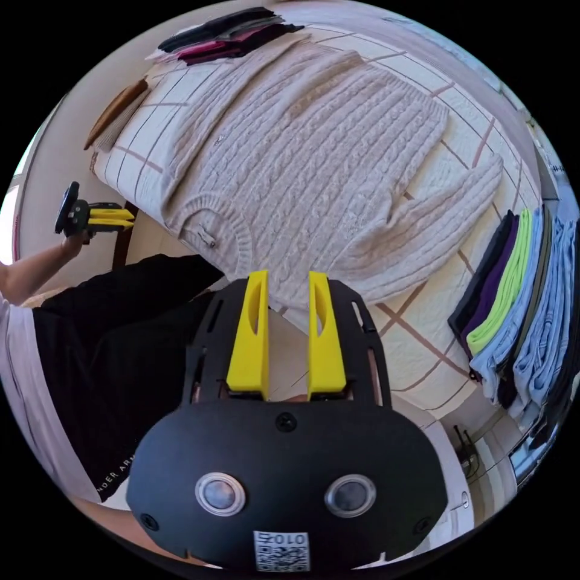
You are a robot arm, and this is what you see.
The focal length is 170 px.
<question>How far from the camera would you say the bed located at (435, 339) is?</question>
<answer>22.6 centimetres</answer>
<question>Measure how far the bed located at (435, 339) and the sweater located at (314, 151) are from each other.</question>
<answer>36.8 centimetres</answer>
<question>Between the surface at (313, 229) and the surface at (186, 174), what's the distance?</question>
<answer>26.6 centimetres</answer>
<question>Is the surface at (240, 267) farther from the camera than the surface at (381, 210)? Return a boolean.</question>
<answer>true</answer>
<question>I want to know how far the sweater located at (314, 151) is from the camera.</question>
<answer>19.5 centimetres</answer>
<question>Tell me how far it is between the surface at (280, 204) and the surface at (240, 267).</question>
<answer>11.8 centimetres</answer>
<question>Give me the depth of the surface at (313, 229).</question>
<answer>22.9 centimetres</answer>
<question>Please report the distance between the lens and the surface at (142, 238).</question>
<answer>103.0 centimetres</answer>
